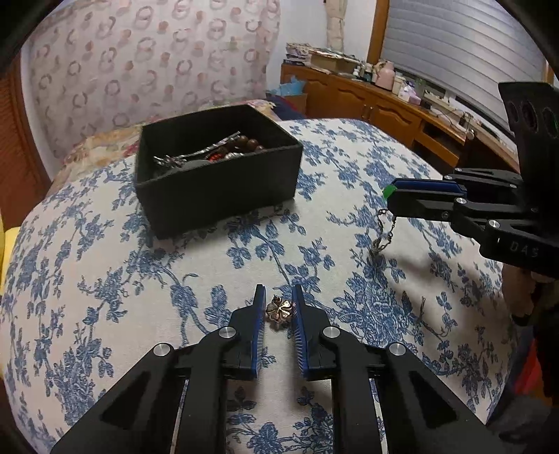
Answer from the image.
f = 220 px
Operator: how far apart the black box at column 217, row 189 and the floral cloth at column 105, row 279
I need it in centimeters. Reply in plain English.
Robot: Estimated: 11.7 cm.
Operator: Depth estimate for the small flower-shaped brooch at column 278, row 312, please. I need it in centimeters. Reply in plain English.
Robot: 12.5 cm, roughly.
Operator: what is distance of the black box at column 217, row 189 to the camera
I need it in centimeters. Reply in plain English.
Robot: It's 14.8 cm away.
Operator: the depth at the floral cloth at column 105, row 279, in centimeters? Reply in plain English.
Robot: Roughly 12.6 cm from the viewpoint.
